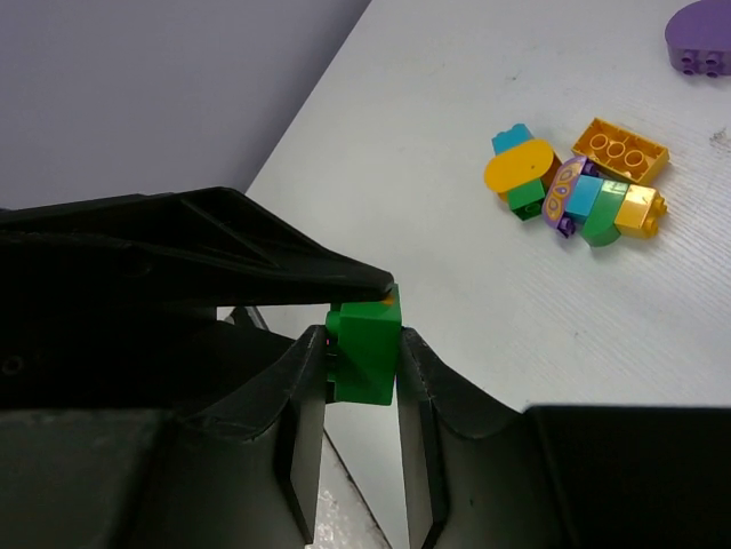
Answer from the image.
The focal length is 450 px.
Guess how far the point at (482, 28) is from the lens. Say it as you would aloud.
four hundred ninety-two millimetres
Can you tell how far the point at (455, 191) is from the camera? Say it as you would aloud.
four hundred sixty-five millimetres
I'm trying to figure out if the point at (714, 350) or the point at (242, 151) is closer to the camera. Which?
the point at (714, 350)
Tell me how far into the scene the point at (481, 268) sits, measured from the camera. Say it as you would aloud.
four hundred twenty-seven millimetres
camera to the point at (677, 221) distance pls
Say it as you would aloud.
three hundred thirty-five millimetres
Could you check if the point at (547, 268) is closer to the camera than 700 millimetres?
yes
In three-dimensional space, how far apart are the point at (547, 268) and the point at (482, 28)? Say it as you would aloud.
two hundred eighty-six millimetres
